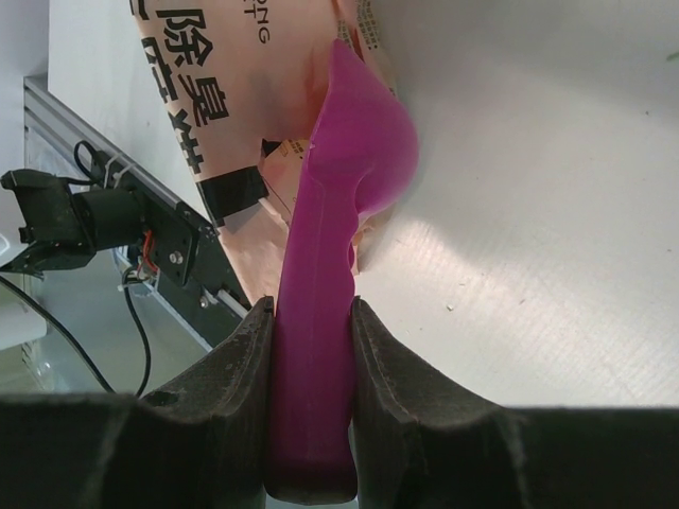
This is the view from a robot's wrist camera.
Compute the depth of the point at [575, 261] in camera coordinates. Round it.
~0.25 metres

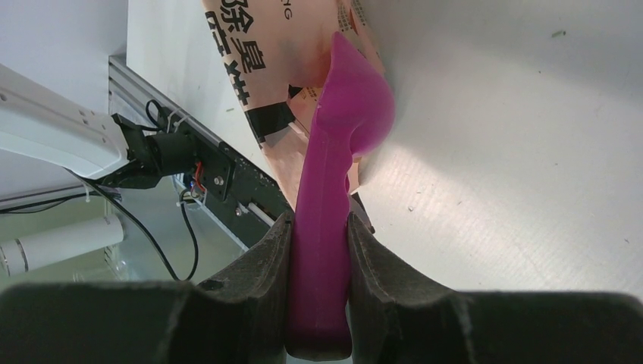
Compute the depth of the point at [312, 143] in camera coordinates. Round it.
~0.16 metres

